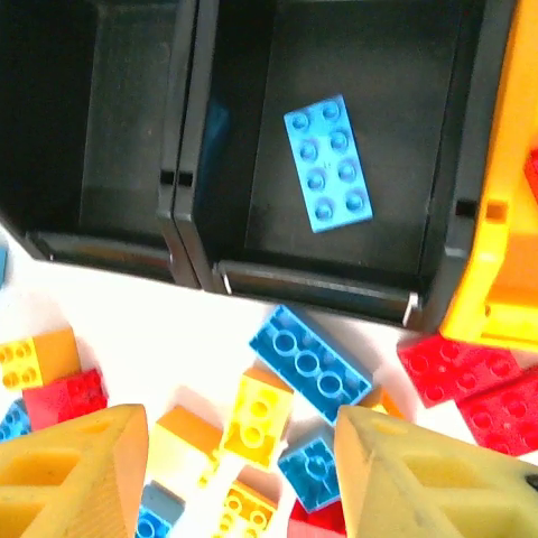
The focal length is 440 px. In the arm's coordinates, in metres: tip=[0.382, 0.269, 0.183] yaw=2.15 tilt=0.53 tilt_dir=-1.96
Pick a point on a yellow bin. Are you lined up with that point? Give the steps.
Yellow bin: at (518, 258)
Spot straight below the gripper: (332, 318)
Offset right in the picture ≈ 0.092 m
Offset up in the picture ≈ 0.035 m
Picture right, in the arm's axes = (cos(yaw), sin(yaw)) = (cos(2.15), sin(2.15)) = (-0.547, 0.837)
Picture up, in the arm's axes = (-sin(yaw), cos(yaw)) = (-0.837, -0.547)
Move = offset right × picture right + offset up × picture up = 0.092 × (-0.547, 0.837) + 0.035 × (-0.837, -0.547) = (-0.080, 0.058) m
Target = tip + move = (0.382, 0.269) + (-0.080, 0.058) = (0.302, 0.327) m
Length of the move = √((-0.080)² + 0.058²) = 0.099 m
Lined up (within 0.02 m)? 0.099 ≥ 0.02, so no
